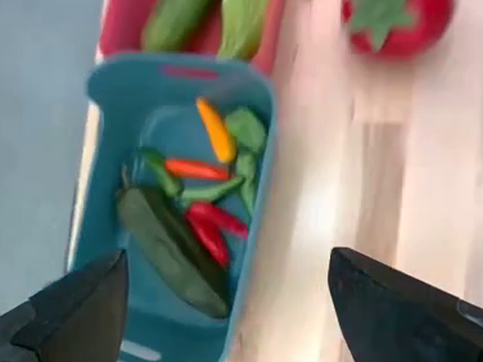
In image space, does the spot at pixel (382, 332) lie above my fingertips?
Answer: No.
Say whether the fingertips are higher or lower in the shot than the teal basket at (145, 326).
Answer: Higher.
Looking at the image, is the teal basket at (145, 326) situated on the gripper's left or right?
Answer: Left!
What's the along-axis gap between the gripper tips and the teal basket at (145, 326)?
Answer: 17.4 centimetres.
